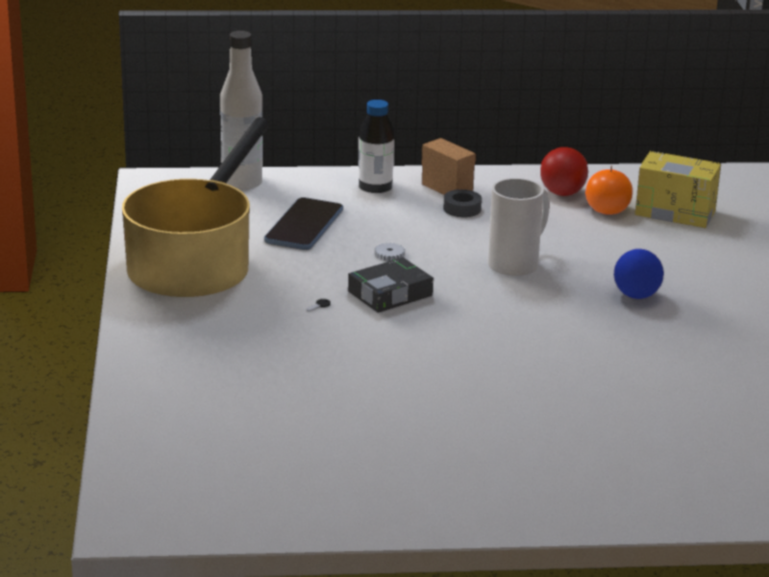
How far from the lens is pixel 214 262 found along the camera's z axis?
2.463 meters

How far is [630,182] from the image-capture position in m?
2.709

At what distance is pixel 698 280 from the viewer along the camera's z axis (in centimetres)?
255.3

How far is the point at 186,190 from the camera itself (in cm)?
258.2

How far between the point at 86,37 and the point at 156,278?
3.035 metres

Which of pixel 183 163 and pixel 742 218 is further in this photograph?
pixel 183 163

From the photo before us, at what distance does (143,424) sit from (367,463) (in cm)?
27.2

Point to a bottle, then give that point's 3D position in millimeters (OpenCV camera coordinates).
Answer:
[241,112], at (-206, -255, 2715)

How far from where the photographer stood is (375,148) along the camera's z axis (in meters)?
2.738

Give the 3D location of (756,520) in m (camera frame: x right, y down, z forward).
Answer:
(0.408, 0.254, 2.056)

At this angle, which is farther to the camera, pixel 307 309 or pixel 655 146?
pixel 655 146

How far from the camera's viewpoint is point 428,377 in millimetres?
2309

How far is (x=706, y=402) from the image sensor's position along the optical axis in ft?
7.455

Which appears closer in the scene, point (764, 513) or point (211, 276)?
point (764, 513)

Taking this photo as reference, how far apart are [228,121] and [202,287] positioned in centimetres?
35.1

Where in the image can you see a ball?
(638, 273)

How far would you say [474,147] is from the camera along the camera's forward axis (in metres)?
3.198

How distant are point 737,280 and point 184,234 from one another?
0.753 metres

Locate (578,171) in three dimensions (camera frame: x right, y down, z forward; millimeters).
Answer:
(282, -170, 2738)
